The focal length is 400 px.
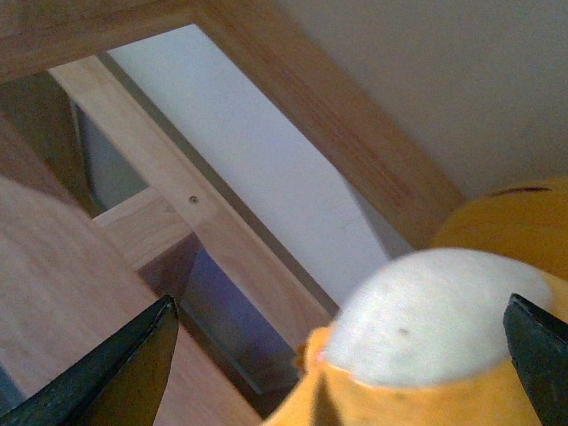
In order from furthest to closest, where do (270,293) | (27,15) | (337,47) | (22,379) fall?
1. (270,293)
2. (337,47)
3. (27,15)
4. (22,379)

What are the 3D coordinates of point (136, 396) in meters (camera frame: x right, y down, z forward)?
(-0.031, 0.038, 0.083)

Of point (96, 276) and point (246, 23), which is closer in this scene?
point (96, 276)

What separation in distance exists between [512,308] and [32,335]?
0.609 ft

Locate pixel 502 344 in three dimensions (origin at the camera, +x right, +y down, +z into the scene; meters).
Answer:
(0.056, 0.034, 0.098)

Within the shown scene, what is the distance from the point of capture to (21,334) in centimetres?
17.3

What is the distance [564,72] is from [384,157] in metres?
0.122

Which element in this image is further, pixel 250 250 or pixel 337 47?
pixel 250 250

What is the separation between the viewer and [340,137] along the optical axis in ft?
0.960

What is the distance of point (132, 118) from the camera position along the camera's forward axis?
55.4 centimetres

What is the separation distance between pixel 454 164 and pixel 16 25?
0.310 metres

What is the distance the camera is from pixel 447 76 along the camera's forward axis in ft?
0.939

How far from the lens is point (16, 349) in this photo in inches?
6.72

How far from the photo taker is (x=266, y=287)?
0.494m

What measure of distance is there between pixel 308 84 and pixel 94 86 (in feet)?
1.260

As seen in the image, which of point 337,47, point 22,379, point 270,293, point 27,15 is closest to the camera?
point 22,379

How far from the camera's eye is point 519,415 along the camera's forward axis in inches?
3.80

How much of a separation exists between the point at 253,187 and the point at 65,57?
28.4 centimetres

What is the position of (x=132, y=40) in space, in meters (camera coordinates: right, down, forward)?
(-0.108, -0.123, 0.288)

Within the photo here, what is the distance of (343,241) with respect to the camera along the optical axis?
17.61 inches

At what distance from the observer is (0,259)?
7.21 inches

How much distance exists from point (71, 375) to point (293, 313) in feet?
1.403

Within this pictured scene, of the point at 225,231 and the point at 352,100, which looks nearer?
the point at 352,100
